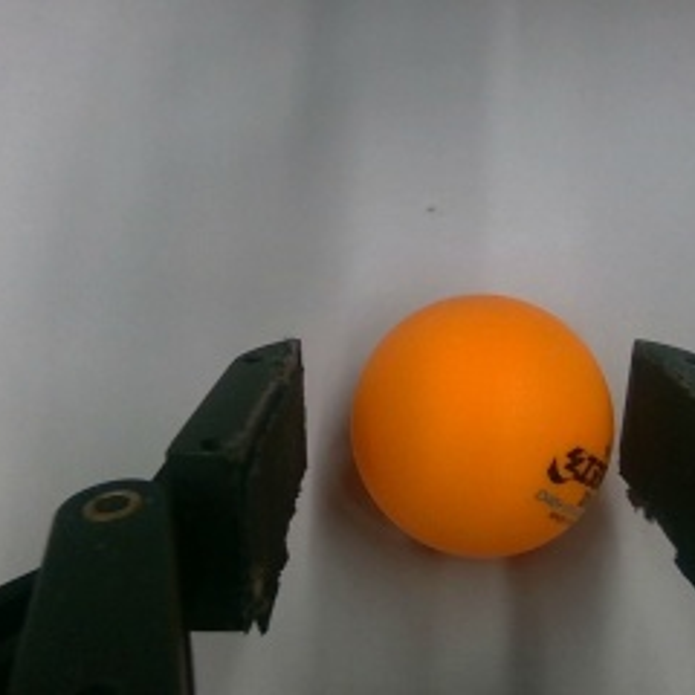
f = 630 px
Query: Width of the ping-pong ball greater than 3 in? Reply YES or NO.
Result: NO
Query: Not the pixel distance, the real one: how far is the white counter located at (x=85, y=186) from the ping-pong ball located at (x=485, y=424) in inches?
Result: 4 in
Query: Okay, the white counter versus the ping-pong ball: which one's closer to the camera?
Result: the ping-pong ball
